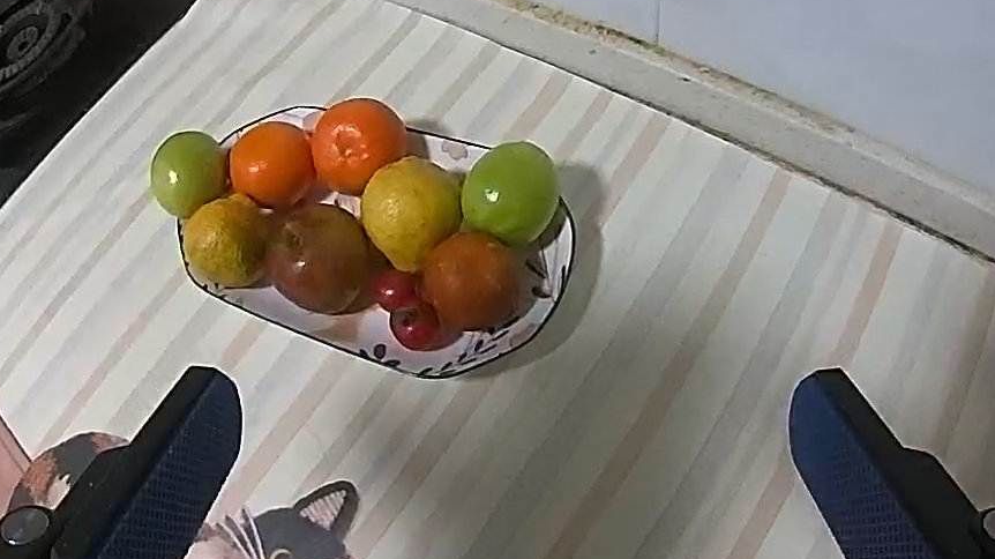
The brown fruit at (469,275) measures 5.4 centimetres across.
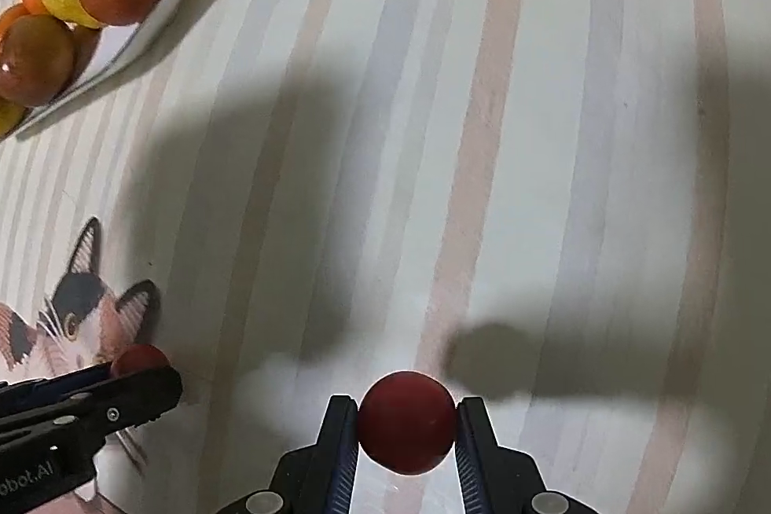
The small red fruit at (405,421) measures 2.4 centimetres across.
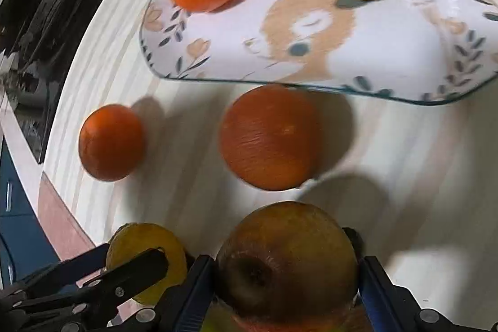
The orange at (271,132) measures 5.0 centimetres across.
